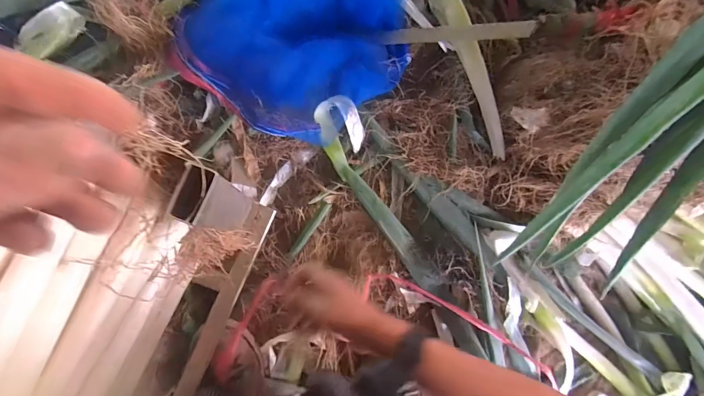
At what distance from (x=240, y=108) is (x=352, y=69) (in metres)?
0.185

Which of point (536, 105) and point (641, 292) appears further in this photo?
point (641, 292)

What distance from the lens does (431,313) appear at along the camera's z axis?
1.869ft

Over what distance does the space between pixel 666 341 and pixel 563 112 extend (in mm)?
442

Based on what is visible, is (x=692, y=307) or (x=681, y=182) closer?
(x=681, y=182)

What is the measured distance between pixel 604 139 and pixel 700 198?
15.8 centimetres

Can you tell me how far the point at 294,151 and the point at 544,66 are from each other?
1.400ft

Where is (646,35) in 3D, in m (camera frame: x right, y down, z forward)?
(0.378, -0.209, 0.445)

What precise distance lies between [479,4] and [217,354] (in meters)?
0.695

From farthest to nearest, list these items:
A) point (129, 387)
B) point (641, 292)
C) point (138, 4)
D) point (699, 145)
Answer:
point (641, 292) > point (138, 4) > point (699, 145) > point (129, 387)

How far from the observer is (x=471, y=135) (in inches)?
23.65

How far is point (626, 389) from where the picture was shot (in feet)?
1.850

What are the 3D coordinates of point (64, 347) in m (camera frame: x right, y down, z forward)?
(-0.183, 0.095, 0.220)

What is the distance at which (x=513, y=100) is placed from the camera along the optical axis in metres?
0.571

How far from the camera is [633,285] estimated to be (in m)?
0.594

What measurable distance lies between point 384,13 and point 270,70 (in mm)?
212

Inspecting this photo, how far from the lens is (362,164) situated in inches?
23.19

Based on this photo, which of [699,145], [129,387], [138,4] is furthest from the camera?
[138,4]

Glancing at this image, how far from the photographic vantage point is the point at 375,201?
554mm

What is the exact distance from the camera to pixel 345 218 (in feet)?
1.912

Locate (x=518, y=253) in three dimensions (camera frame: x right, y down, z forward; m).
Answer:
(0.278, 0.093, 0.578)

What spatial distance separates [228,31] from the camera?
48.6 centimetres
